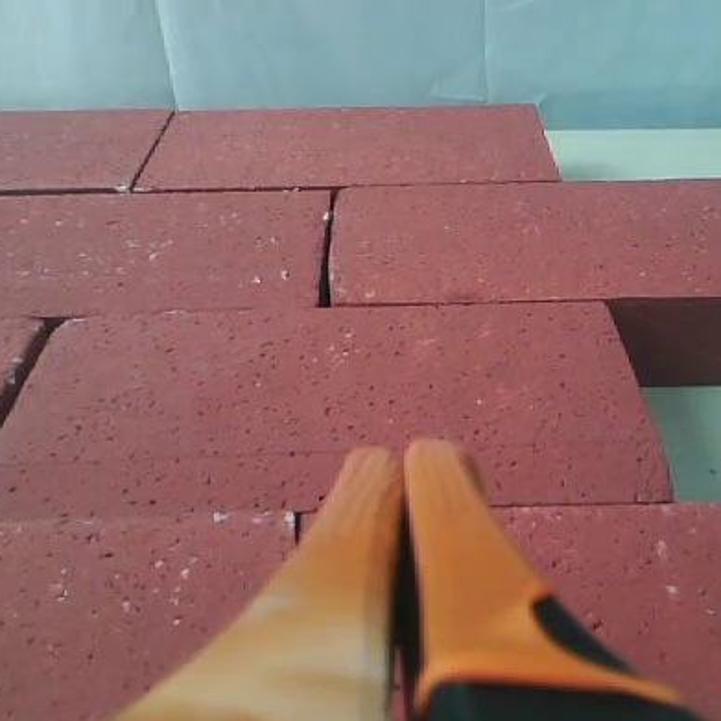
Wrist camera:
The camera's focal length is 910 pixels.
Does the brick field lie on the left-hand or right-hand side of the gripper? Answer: left
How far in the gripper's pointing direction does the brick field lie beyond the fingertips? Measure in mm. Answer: 210
